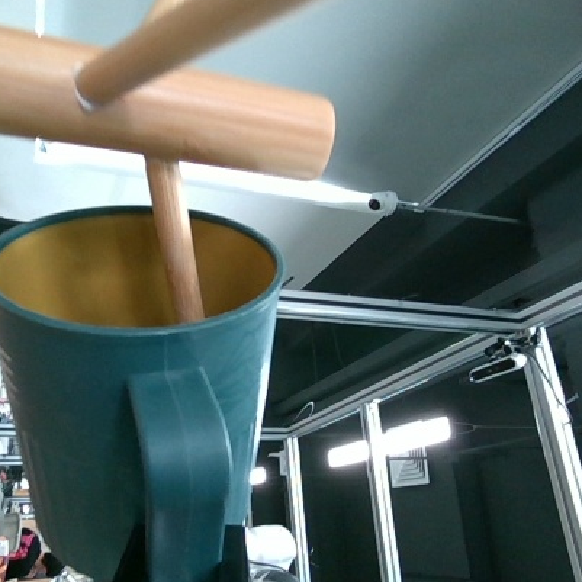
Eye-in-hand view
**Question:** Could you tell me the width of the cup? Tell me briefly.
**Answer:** About 6.5 cm, judging by the image.

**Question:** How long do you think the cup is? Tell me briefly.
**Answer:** Around 11.0 cm long.

